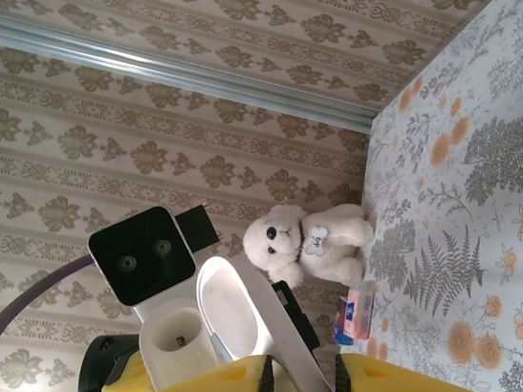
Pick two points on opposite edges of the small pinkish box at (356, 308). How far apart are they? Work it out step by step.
Actual size ≈ 4.4 cm
Opposite edges: (346, 307), (372, 311)
Size in the image = √((372 - 346)² + (311 - 307)²) = 26 px
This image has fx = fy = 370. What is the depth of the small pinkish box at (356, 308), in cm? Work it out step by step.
Depth = focal length · actual size / size in the image = 370 · 4.4 / 26 = 62.6 cm
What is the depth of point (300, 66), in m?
0.692
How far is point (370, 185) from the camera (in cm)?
70.3
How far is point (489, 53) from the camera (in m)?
0.406
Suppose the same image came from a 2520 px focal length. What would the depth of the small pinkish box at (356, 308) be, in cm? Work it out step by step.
Depth = focal length · actual size / size in the image = 2520 · 4.4 / 26 = 426.5 cm
